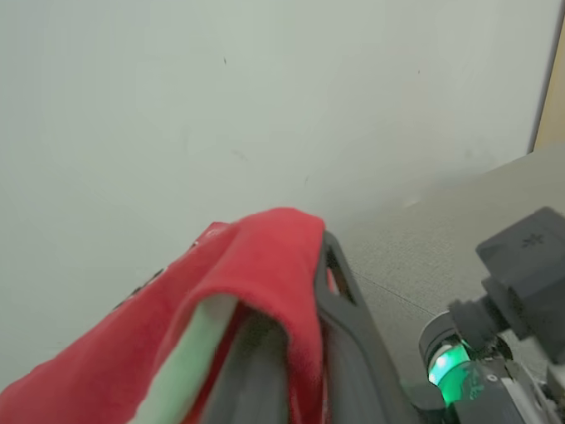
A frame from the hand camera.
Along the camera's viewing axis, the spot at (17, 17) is 481 mm out.
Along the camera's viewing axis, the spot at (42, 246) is 571 mm out.
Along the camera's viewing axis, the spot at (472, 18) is 1094 mm out.
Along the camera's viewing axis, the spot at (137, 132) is 615 mm out.
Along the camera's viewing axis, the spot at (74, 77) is 540 mm out.
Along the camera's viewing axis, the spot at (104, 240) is 629 mm out.
